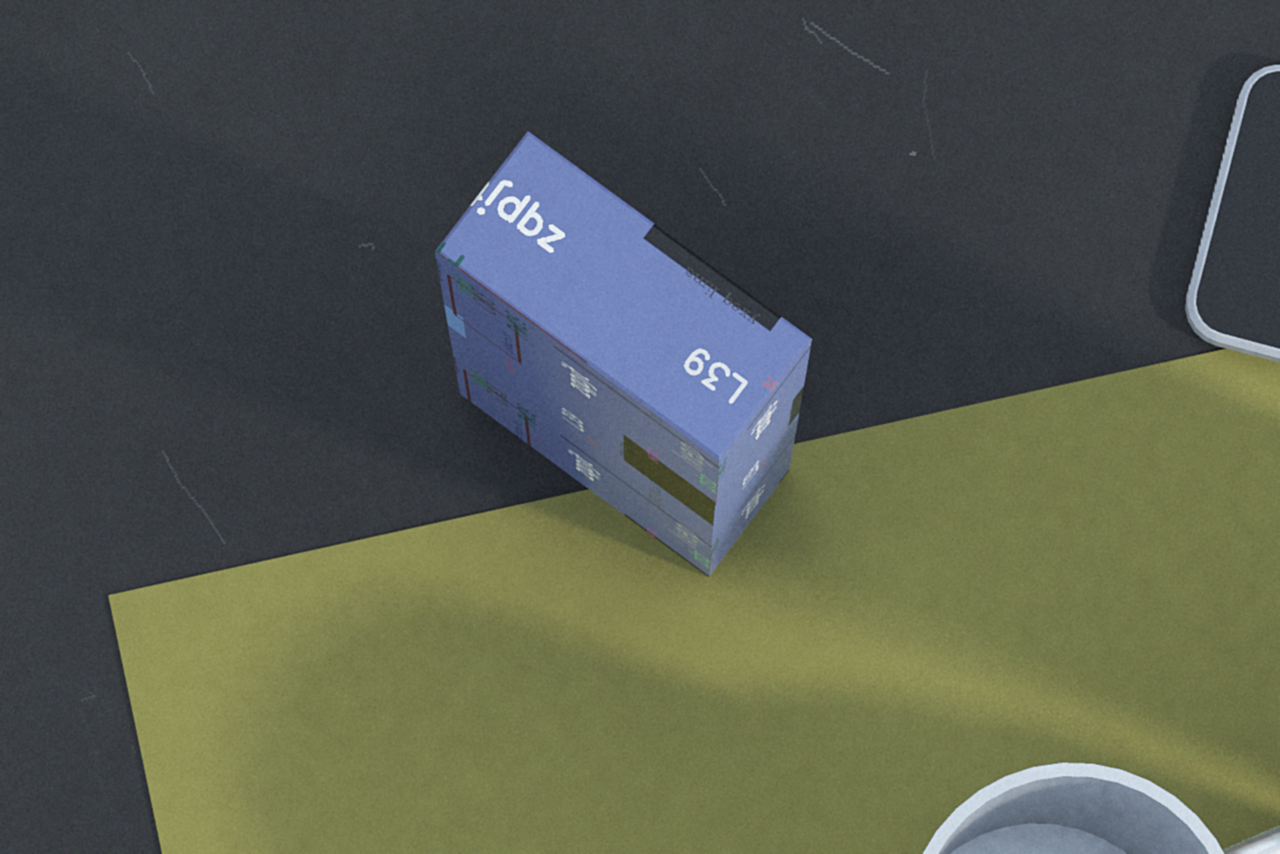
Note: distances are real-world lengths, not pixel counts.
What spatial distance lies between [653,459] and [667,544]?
109 mm

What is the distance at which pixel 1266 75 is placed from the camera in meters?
1.359

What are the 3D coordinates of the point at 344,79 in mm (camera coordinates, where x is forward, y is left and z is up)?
(1368, 76, 90)

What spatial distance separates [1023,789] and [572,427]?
140 mm

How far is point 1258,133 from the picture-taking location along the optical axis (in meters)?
1.356

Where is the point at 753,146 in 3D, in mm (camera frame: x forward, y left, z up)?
(1365, -29, 72)

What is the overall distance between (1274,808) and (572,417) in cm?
21.5

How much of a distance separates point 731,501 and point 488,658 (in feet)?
0.351

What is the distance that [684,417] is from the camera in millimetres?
1173

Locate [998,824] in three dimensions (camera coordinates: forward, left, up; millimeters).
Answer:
(1314, -89, -99)

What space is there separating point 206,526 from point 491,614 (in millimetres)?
76

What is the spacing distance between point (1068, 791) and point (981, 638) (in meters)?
0.094

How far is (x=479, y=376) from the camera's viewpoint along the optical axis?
4.272 feet

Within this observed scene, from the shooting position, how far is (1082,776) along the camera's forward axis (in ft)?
4.014

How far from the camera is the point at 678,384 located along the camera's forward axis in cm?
117.4

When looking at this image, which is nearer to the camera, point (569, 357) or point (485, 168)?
point (569, 357)

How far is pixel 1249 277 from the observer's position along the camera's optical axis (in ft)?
4.427

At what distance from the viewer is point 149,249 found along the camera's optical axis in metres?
1.360

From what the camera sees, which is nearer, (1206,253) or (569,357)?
(569,357)

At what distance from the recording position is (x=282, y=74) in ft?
4.488
